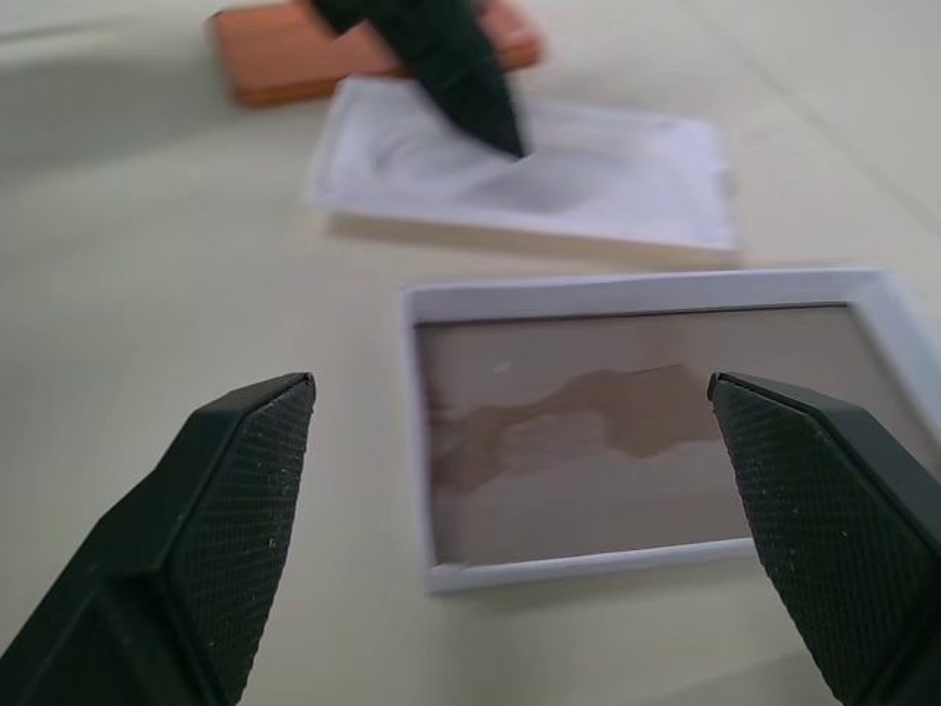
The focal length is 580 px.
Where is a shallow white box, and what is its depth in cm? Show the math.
Pixel: (615, 175)
Opposite edges: (321, 141), (725, 183)
Size in pixels = sqrt((725 - 321)^2 + (183 - 141)^2) = 406 px
True size ≈ 18.5 cm
Distance = focal length * true size / size in pixels = 580 * 18.5 / 406 = 26.4 cm
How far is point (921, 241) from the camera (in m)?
0.245
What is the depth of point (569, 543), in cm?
16.0
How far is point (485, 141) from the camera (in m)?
0.229
